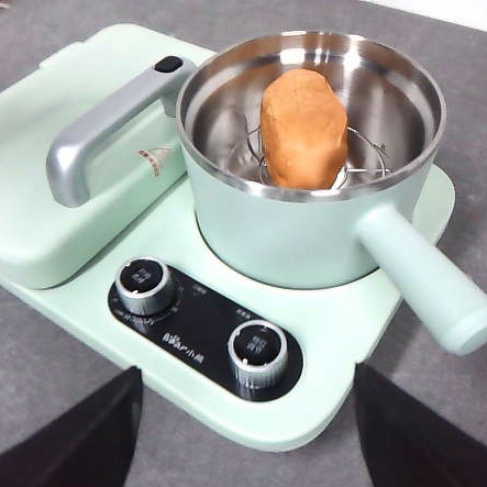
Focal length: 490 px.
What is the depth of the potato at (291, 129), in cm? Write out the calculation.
Real size ~ 5.0 cm
Edges: (262, 129), (345, 129)
Apparent size = 345 - 262 = 83 px
Depth = focal length * real size / apparent size = 490 * 5.0 / 83 = 29.5 cm
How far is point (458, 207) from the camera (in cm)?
43.0
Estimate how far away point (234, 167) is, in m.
0.345
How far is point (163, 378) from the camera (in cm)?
28.5
